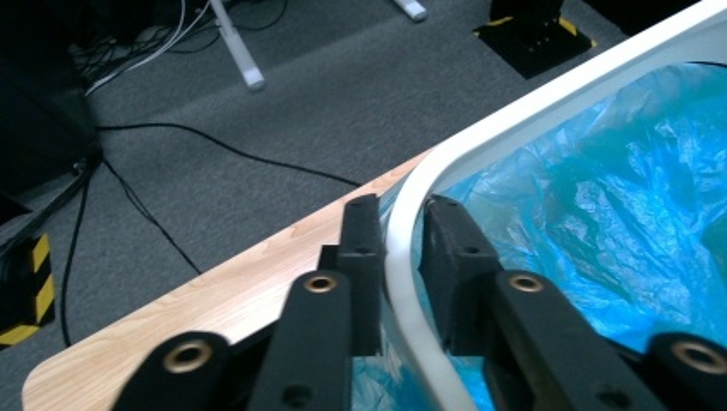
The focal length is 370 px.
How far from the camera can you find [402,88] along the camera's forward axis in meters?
1.404

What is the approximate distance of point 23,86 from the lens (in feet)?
3.399

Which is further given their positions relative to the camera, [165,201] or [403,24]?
[403,24]

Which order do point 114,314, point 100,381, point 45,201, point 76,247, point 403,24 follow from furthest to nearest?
1. point 403,24
2. point 45,201
3. point 76,247
4. point 114,314
5. point 100,381

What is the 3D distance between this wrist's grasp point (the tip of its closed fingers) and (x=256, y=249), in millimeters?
371

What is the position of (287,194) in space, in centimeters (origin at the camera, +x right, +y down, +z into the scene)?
(-25.4, -4.0, 122.2)

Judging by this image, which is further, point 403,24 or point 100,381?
point 403,24

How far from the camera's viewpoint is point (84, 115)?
134.7 cm

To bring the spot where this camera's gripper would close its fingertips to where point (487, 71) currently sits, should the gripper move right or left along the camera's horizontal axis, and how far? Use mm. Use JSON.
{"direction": "right", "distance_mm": 459}

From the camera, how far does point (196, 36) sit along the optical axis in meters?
1.654

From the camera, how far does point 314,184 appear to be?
4.041ft

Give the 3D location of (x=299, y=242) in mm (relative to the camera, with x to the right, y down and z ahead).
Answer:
(-80, 43, 453)

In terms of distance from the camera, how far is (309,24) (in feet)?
5.346

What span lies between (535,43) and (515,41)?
0.077m

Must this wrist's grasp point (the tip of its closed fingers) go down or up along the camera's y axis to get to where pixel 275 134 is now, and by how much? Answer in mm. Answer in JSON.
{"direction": "up", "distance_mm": 269}

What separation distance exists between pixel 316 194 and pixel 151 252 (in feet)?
1.788

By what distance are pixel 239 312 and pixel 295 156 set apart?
3.035 feet

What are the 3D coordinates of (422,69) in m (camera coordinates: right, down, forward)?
(0.225, -0.533, 1.440)

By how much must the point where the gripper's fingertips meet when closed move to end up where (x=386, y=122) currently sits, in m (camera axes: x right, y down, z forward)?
(0.069, -0.308, 1.216)

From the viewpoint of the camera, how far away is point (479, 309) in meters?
0.075

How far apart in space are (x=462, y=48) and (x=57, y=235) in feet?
5.244

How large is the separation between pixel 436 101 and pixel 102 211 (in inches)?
48.09

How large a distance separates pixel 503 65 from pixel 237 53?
1.061 meters

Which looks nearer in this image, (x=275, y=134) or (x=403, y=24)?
(x=275, y=134)

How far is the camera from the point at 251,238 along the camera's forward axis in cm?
115.8

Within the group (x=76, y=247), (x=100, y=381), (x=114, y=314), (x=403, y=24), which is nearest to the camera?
(x=100, y=381)

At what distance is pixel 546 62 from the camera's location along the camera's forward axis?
139.2cm
